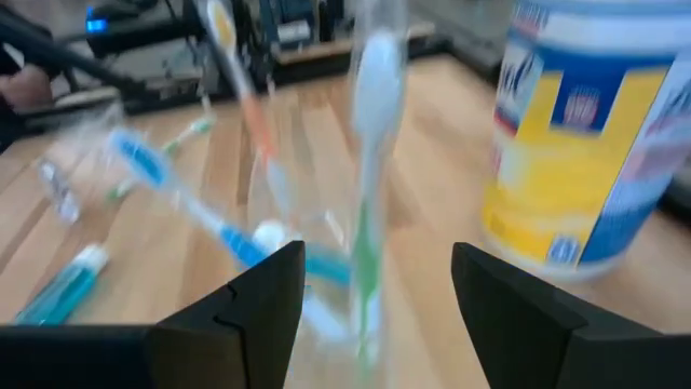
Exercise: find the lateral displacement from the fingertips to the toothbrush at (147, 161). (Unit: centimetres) Left by 9.8 centimetres
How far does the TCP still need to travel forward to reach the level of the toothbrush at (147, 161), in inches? 2.1 inches
